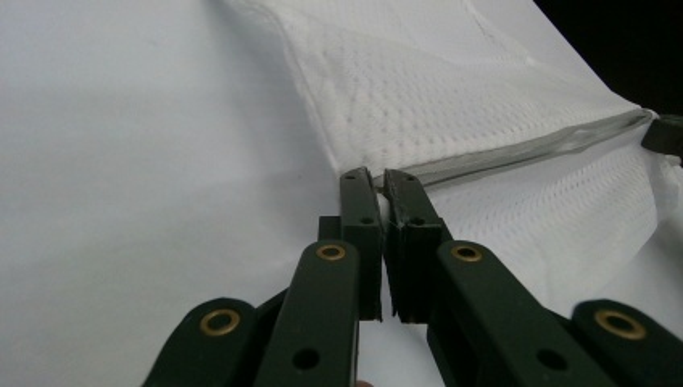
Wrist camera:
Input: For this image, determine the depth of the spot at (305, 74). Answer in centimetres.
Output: 17.7 centimetres
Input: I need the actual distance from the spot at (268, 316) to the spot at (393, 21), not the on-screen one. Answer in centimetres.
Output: 25.3 centimetres
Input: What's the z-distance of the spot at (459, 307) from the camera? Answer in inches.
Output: 2.4 inches
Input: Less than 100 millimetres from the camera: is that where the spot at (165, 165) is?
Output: Nope
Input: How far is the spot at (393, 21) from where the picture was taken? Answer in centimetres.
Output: 26.1 centimetres
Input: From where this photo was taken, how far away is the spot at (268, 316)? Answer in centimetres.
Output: 6.5 centimetres
